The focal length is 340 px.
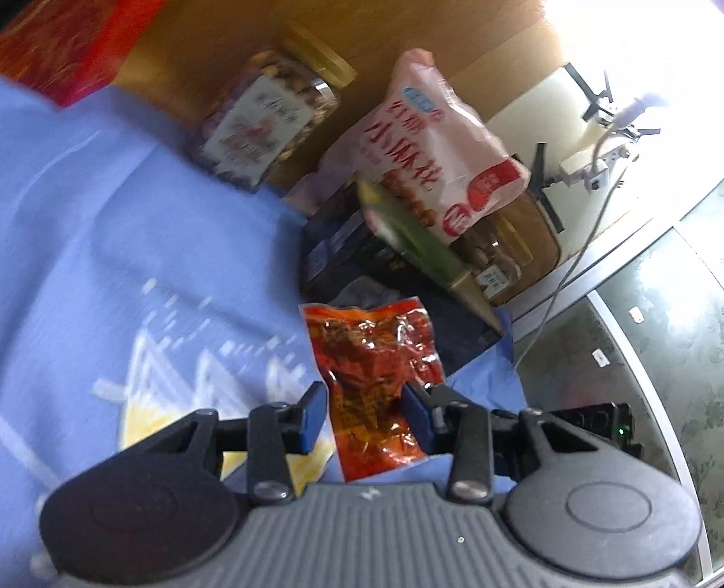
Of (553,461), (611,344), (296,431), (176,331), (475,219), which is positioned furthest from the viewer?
(611,344)

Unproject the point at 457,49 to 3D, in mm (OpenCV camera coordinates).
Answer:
(100, -299, 289)

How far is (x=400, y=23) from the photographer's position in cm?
25.9

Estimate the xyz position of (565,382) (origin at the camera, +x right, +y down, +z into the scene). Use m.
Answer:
(0.389, 0.144, 0.576)

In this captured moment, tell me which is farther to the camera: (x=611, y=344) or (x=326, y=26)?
(x=611, y=344)

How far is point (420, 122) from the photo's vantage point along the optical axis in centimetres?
30.7

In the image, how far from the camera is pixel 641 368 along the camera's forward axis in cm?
47.1

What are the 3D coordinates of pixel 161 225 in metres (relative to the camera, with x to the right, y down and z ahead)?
(-0.130, -0.053, 0.176)

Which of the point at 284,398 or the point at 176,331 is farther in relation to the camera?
the point at 284,398

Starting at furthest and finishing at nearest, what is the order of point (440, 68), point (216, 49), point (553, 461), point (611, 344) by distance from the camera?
point (611, 344) → point (440, 68) → point (216, 49) → point (553, 461)

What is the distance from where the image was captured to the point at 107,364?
11.1 centimetres

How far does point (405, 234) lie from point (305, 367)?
139 mm

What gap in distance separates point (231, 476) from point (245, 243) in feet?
0.567

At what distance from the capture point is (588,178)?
1.306 feet

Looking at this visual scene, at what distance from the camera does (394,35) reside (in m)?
0.270

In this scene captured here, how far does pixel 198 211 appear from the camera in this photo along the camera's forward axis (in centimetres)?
21.6

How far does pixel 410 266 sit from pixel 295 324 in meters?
0.095

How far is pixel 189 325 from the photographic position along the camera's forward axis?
0.157 m

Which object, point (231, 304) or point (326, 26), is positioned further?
point (326, 26)

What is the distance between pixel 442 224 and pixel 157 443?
364mm

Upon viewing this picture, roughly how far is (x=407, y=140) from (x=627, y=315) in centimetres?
54.5

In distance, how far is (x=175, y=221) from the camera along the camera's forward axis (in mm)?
189

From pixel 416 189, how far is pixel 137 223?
278mm
